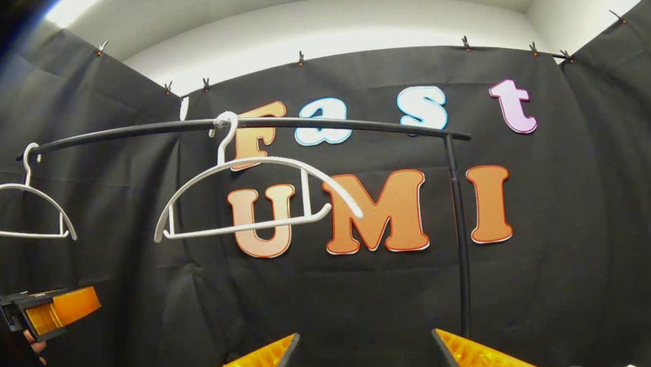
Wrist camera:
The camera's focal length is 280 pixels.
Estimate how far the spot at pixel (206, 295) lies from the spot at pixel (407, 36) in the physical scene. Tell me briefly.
Roughly 176.8 cm in a straight line.

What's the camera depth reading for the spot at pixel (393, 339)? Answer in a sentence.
The spot at pixel (393, 339) sits about 78.6 cm away.

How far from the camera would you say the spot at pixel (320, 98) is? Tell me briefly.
Approximately 113.0 cm.

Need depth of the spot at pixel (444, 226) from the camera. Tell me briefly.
Estimated at 85.9 cm.

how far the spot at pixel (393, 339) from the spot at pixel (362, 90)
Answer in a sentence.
That's roughly 112.7 cm.

